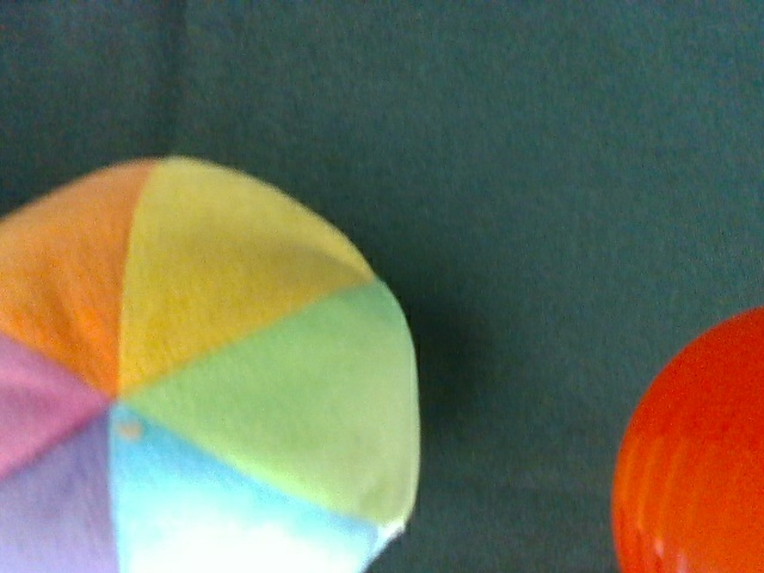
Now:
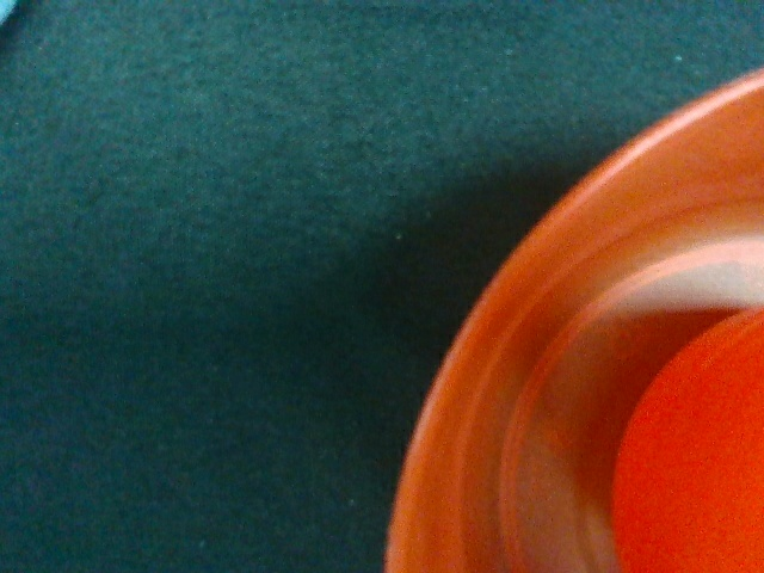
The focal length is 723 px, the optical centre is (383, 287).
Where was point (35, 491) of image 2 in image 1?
out of view
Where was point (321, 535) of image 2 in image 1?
out of view
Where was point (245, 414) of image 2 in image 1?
out of view
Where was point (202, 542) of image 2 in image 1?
out of view
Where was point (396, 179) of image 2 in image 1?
out of view
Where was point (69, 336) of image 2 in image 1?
out of view
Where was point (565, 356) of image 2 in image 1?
out of view
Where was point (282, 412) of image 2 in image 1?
out of view
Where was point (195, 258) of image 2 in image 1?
out of view
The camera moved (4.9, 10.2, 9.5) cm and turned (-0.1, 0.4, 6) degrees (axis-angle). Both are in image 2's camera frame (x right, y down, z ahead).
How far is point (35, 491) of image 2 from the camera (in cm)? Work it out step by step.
Match in image 1: out of view, so can't triangulate
Estimated depth ≈ 12.1 cm
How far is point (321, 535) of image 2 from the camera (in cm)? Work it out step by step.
Match in image 1: out of view, so can't triangulate
Estimated depth ≈ 12.1 cm
